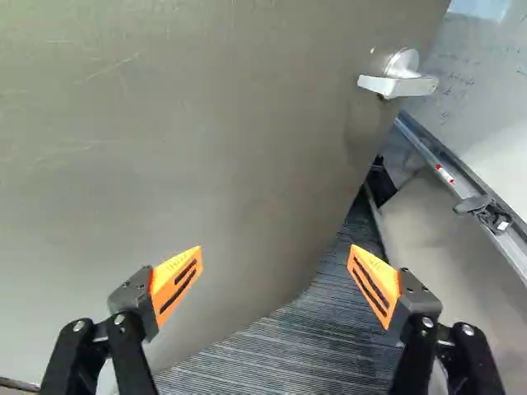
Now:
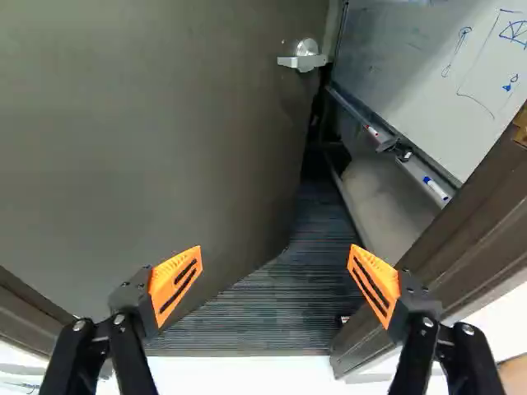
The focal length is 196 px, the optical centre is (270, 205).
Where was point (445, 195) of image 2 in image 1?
out of view
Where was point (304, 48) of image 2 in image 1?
[400, 64]
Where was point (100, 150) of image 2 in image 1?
[41, 210]
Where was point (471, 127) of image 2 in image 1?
out of view
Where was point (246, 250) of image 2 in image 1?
[258, 301]
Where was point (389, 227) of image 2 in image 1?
[442, 299]
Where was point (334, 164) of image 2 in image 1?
[373, 193]
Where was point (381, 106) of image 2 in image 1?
[463, 145]
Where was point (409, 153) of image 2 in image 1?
[505, 223]
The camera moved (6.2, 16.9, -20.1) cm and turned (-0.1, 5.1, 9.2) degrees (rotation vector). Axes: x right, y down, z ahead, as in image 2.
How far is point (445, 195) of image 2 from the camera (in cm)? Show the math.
Same point in image 1: out of view, so can't triangulate
Depth by eye: about 64.4 cm
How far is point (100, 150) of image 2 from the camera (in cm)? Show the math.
Same point in image 1: (41, 210)
Lens distortion: too large to triangulate
Depth by eye: about 41.0 cm
